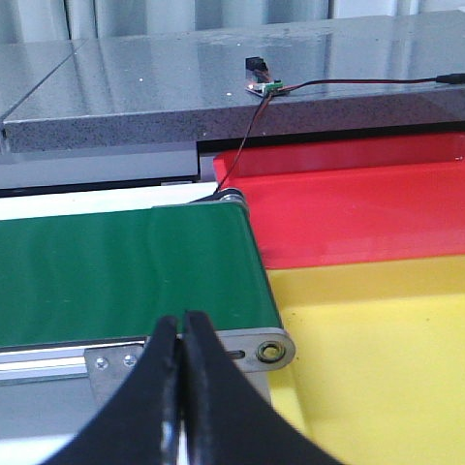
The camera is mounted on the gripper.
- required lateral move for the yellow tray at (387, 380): Right
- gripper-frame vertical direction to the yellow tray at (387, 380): Down
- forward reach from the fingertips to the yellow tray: 15.5 centimetres
